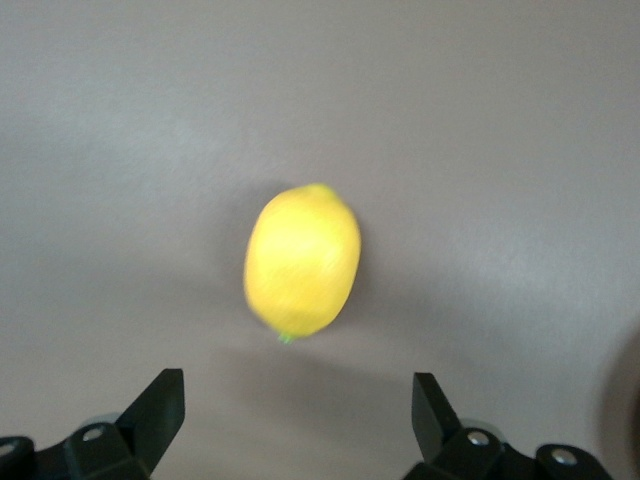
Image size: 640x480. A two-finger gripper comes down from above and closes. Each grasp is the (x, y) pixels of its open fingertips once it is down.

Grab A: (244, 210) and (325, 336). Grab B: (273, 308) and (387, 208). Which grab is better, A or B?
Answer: A

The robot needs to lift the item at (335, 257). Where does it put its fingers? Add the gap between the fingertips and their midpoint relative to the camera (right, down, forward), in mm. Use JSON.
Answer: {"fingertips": [[230, 254], [371, 271]], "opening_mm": 81, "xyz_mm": [-12, 11, 221]}

